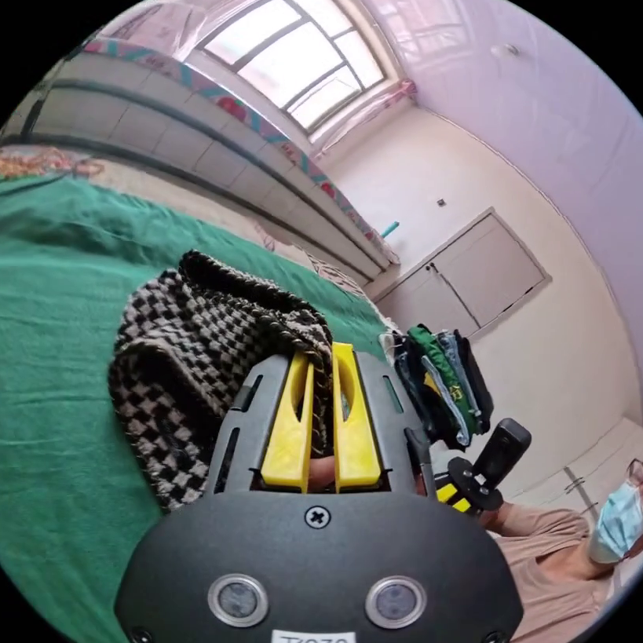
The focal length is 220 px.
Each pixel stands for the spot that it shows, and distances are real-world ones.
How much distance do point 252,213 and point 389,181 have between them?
2947 millimetres

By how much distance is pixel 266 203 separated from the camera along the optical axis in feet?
4.853

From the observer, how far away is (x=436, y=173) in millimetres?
2941

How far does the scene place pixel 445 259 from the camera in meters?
2.921

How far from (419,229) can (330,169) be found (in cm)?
219.4

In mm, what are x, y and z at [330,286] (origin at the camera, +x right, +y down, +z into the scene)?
(41, -166, 1056)

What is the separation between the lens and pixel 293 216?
5.581 feet

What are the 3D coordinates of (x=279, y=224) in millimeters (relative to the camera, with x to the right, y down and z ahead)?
(-334, -794, 1703)

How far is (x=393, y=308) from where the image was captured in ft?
10.741

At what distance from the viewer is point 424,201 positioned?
3054mm

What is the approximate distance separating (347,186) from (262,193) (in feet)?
9.531

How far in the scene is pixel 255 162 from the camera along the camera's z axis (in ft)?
3.820

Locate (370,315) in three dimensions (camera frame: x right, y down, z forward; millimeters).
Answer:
(310, -44, 1372)

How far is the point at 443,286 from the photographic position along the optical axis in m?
2.928

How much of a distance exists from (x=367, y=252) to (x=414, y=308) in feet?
3.683

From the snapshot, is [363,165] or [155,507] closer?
[155,507]

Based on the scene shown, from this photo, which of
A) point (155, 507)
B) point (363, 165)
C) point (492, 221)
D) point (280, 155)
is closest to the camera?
point (155, 507)

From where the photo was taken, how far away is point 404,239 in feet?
10.561

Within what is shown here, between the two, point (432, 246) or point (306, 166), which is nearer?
point (306, 166)

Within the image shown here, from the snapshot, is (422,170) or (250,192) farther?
(422,170)

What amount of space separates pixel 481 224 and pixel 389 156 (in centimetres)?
198.6

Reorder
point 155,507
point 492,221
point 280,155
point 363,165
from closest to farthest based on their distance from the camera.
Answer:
point 155,507 < point 280,155 < point 492,221 < point 363,165

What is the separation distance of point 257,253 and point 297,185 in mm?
1064
